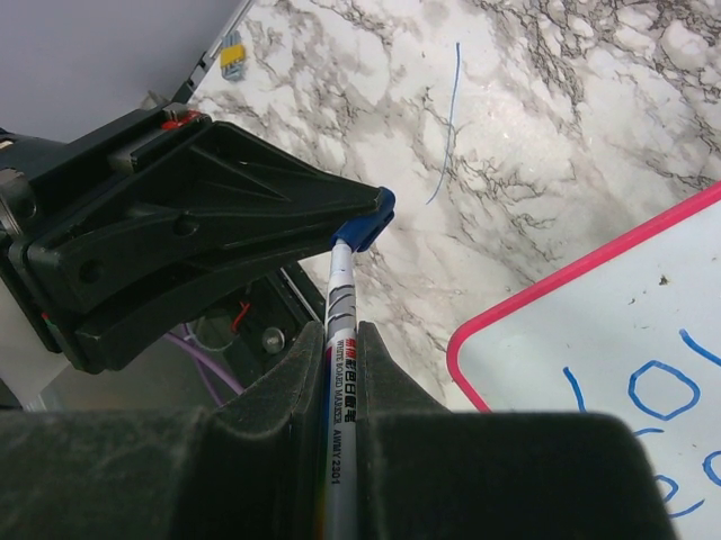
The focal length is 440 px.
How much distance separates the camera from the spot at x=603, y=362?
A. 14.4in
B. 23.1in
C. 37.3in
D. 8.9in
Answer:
D
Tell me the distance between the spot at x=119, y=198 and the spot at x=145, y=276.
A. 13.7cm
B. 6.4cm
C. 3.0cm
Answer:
C
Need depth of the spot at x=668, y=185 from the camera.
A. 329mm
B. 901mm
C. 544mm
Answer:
A
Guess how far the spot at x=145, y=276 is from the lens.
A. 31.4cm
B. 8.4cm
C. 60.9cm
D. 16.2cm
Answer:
D
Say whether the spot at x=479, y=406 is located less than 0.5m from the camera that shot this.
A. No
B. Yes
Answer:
B
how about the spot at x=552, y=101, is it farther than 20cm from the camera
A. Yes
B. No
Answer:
A
